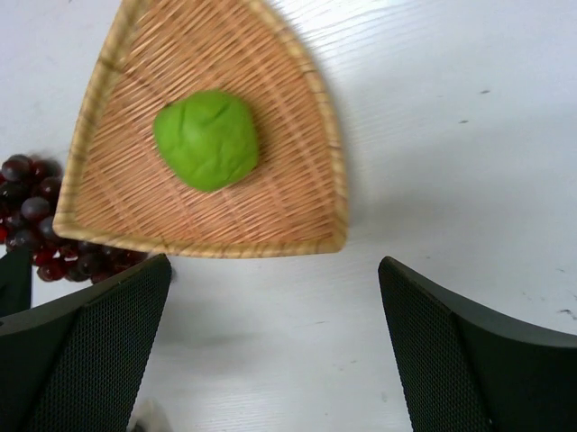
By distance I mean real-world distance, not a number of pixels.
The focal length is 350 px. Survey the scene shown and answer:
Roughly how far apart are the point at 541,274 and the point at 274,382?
0.268m

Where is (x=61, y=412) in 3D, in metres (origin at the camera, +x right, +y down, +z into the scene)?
(-0.052, 0.044, 0.079)

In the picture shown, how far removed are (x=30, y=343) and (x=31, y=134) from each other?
0.336 metres

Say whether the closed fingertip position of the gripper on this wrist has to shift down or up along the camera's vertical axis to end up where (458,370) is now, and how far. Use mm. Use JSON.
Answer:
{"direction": "down", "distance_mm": 18}

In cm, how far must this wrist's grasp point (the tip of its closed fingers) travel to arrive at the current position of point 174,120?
12.5

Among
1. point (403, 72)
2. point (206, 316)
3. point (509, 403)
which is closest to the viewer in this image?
point (509, 403)

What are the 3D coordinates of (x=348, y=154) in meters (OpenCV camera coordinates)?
(0.045, -0.051, 0.268)

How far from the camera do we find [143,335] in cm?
12.2

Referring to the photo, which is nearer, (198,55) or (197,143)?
(197,143)

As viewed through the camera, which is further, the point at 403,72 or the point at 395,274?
the point at 403,72

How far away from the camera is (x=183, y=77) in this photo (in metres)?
0.261

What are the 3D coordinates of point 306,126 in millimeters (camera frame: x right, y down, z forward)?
(13, -68, 251)

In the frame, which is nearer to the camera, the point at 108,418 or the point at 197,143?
the point at 108,418

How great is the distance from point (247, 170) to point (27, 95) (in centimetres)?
22.8

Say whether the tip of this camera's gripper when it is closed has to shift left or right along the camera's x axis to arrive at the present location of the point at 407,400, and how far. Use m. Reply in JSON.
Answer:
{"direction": "right", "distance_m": 0.045}

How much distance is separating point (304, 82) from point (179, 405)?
0.393 meters

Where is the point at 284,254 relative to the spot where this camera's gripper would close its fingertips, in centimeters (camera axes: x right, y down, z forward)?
(0.3, 0.9, 12.2)

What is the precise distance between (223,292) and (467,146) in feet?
0.803

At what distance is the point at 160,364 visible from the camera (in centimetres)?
40.2

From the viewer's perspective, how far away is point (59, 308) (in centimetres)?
8.7

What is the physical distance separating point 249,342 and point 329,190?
19.3cm

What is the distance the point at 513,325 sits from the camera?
0.079 m

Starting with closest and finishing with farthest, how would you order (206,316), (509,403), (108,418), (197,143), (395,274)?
(509,403) < (108,418) < (395,274) < (197,143) < (206,316)

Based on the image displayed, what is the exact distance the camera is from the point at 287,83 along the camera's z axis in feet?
0.802

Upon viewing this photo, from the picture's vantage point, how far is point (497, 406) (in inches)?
2.63

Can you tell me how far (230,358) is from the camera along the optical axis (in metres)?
0.374

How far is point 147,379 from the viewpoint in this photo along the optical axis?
0.417 m
